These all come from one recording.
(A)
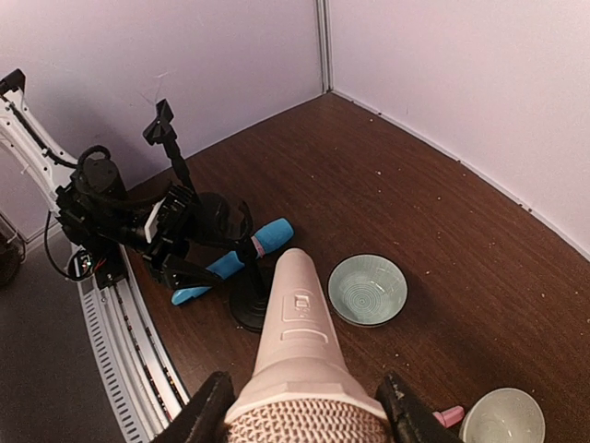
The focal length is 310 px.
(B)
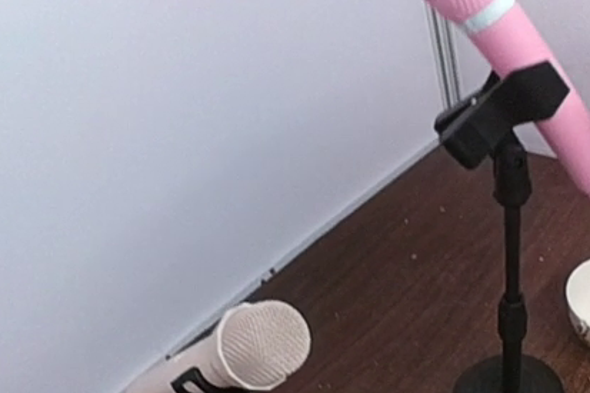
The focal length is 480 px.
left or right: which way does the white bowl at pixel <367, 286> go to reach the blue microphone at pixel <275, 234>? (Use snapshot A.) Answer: left
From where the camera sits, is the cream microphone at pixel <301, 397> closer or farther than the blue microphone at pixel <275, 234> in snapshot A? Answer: closer
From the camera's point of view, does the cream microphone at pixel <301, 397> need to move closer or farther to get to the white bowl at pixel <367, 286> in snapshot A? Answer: farther
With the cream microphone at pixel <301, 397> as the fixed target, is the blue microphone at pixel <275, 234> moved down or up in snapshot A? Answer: down
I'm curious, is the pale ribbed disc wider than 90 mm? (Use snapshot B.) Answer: No
